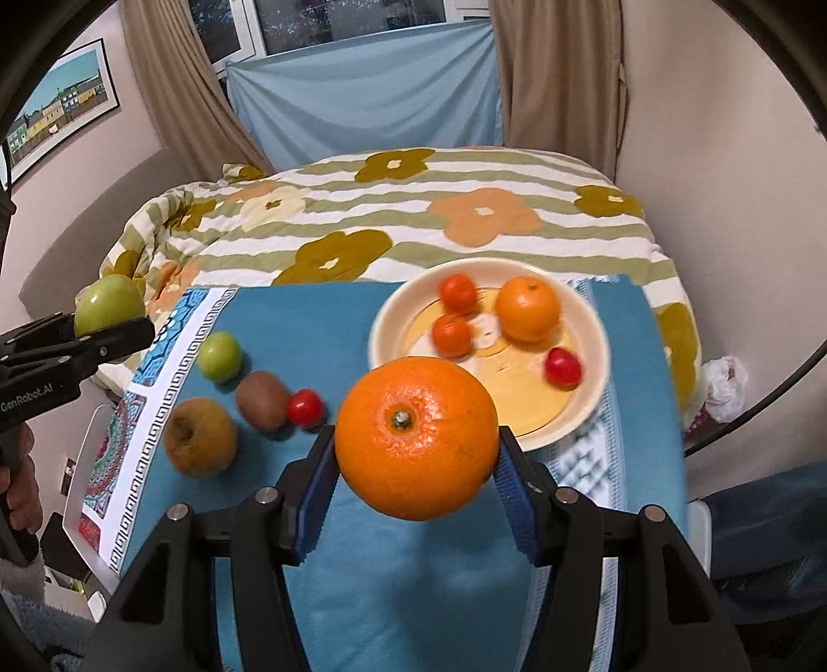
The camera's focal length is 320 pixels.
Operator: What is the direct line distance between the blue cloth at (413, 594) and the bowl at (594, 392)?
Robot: 0.195 m
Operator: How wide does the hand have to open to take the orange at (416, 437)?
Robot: 0.052 m
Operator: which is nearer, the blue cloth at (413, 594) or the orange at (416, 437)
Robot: the orange
